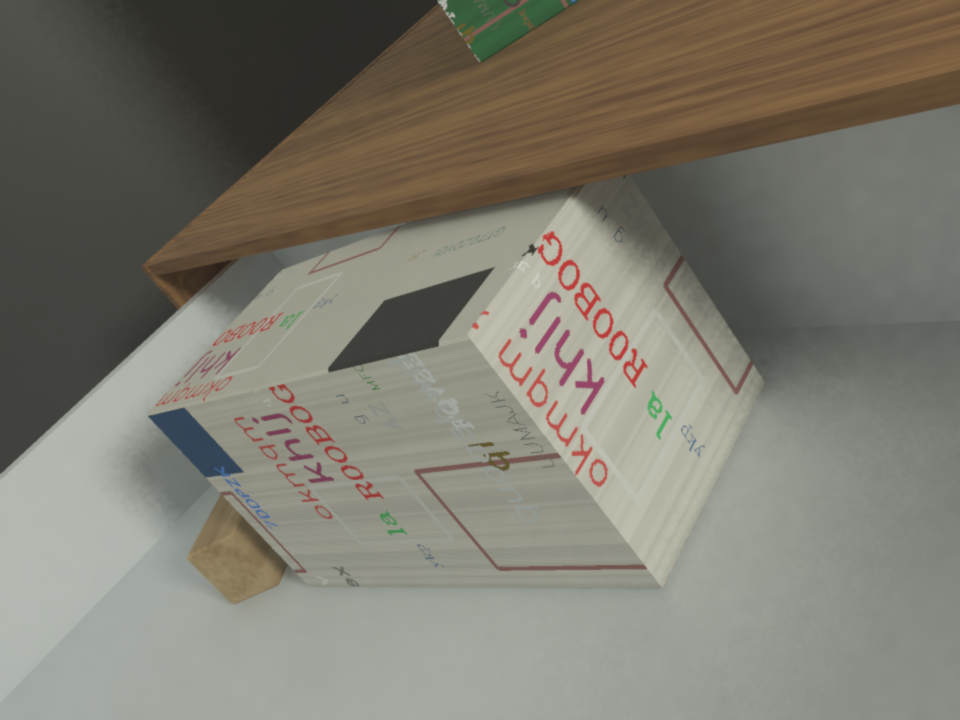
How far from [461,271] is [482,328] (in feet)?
0.100

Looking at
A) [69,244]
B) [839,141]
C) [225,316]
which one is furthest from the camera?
[69,244]

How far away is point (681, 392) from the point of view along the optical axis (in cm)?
24.7

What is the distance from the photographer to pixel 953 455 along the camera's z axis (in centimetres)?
21.3

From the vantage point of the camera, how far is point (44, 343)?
649 mm

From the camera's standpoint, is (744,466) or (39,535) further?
(39,535)

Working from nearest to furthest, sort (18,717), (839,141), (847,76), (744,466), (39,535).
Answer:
(847,76), (839,141), (744,466), (18,717), (39,535)

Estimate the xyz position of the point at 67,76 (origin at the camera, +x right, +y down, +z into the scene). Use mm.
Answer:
(-225, -155, 617)

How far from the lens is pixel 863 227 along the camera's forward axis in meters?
0.242

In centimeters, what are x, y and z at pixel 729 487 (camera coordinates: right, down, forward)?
(5.5, 2.8, 24.7)

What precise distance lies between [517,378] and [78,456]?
0.261m

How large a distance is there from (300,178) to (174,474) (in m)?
0.131

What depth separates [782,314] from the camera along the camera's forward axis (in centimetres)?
28.1

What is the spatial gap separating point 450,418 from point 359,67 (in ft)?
1.553

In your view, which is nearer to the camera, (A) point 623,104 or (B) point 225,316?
(A) point 623,104

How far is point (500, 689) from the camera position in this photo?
24.0cm

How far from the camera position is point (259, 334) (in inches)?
11.61

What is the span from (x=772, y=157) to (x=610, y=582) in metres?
0.098

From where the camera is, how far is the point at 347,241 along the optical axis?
411mm

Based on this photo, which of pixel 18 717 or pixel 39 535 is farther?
pixel 39 535

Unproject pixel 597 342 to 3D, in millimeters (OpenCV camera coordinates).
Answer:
(24, -4, 230)

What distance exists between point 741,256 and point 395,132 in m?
0.128

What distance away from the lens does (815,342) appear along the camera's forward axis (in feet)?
0.888
